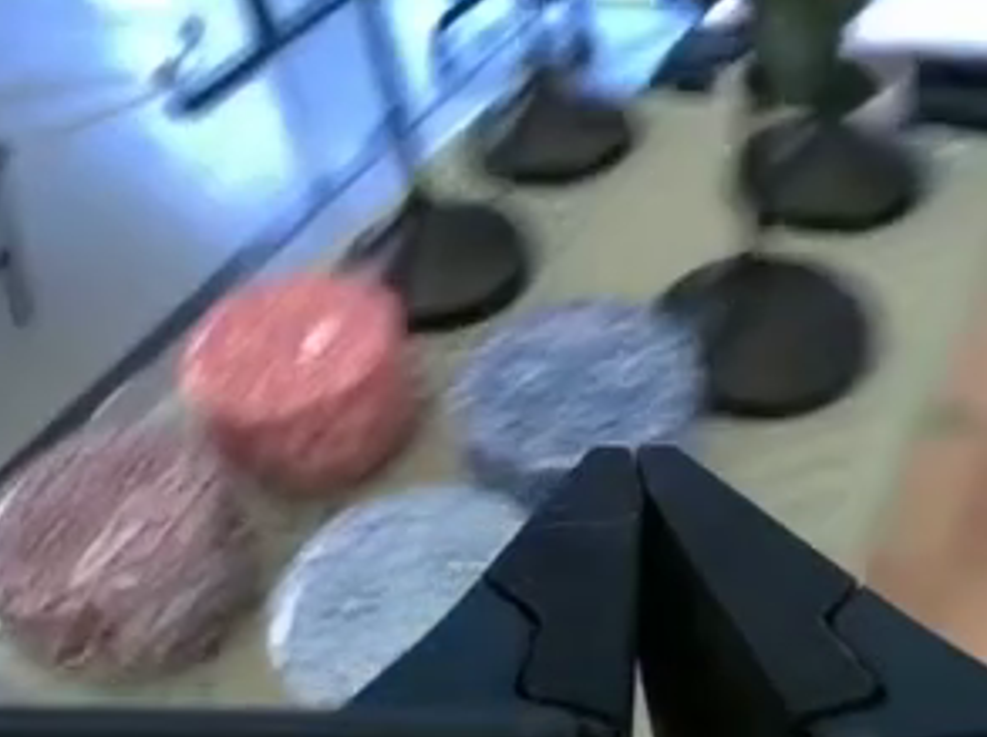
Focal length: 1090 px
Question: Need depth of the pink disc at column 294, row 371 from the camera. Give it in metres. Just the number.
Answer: 0.287

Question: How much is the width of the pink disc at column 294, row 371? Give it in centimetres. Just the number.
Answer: 5.8

